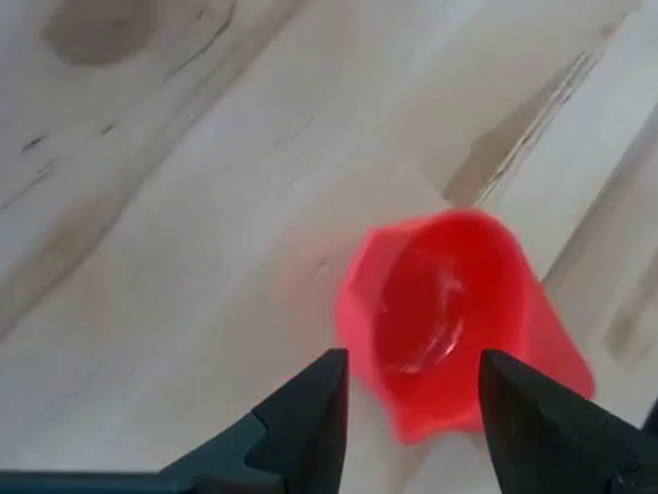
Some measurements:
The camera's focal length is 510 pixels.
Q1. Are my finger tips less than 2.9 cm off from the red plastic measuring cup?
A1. no

